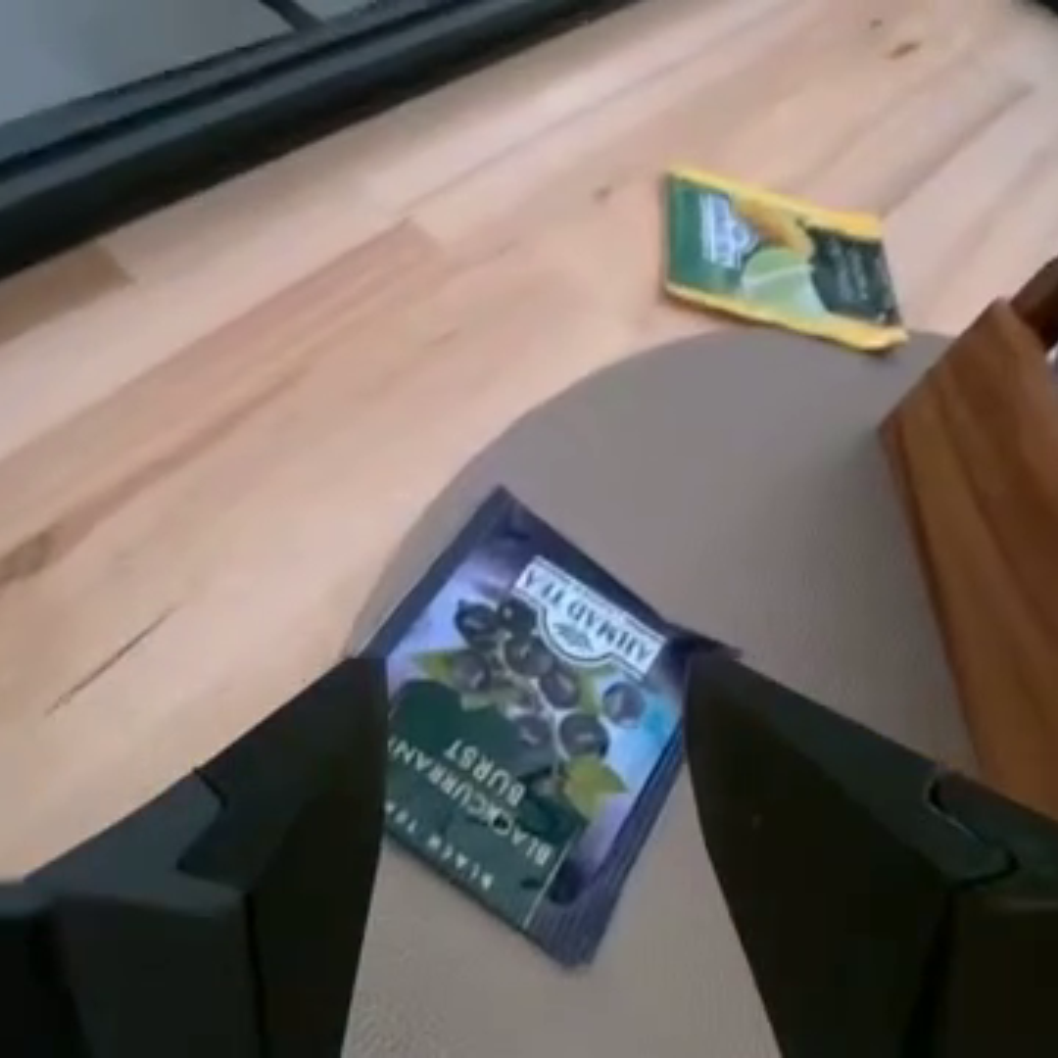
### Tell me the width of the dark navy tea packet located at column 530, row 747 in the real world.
approx. 7 centimeters

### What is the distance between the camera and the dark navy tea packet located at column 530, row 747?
approx. 18 centimeters

